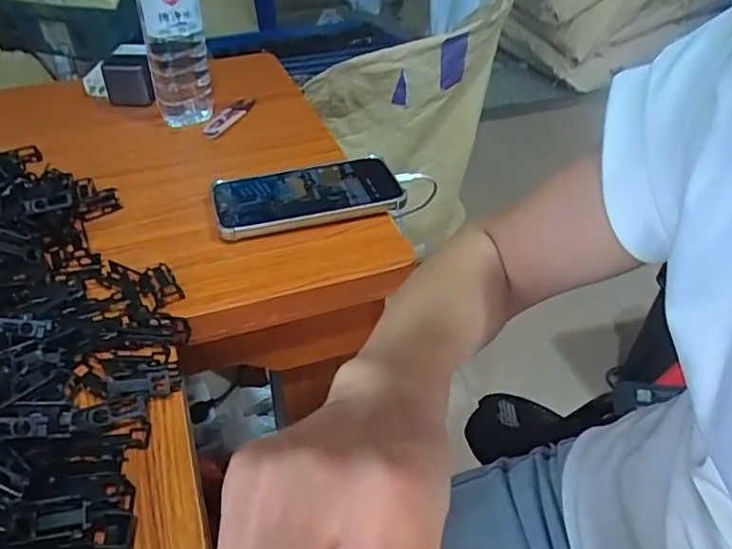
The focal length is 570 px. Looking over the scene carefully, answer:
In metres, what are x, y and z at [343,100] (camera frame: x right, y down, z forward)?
(-0.038, -0.282, 0.916)

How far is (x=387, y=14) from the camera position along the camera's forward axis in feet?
8.925

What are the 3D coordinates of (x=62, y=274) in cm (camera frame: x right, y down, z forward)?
(-24.0, 0.0, 42.9)

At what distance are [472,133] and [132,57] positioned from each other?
0.642m

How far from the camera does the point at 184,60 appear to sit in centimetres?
60.7

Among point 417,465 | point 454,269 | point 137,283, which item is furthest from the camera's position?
point 137,283

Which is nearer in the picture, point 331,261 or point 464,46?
point 331,261

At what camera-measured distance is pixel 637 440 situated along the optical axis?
0.374 metres

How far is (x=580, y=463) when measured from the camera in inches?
15.92

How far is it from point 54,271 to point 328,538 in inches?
14.78

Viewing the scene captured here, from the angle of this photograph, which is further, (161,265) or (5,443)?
(161,265)

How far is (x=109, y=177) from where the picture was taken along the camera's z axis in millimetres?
543

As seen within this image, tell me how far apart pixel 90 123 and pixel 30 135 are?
6.7cm

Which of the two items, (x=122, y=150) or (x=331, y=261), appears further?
(x=122, y=150)

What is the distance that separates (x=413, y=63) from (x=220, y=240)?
1.876ft

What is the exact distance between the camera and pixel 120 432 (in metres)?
0.330

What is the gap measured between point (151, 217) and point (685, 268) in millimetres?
407

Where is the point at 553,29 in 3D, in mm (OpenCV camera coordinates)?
(651, -853, 2038)

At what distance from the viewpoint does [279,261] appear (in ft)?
1.488

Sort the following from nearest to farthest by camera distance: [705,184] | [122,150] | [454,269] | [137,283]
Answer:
1. [705,184]
2. [454,269]
3. [137,283]
4. [122,150]

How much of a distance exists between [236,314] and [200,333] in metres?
0.031

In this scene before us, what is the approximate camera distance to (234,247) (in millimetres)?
461

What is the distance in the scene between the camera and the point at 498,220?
0.369 metres
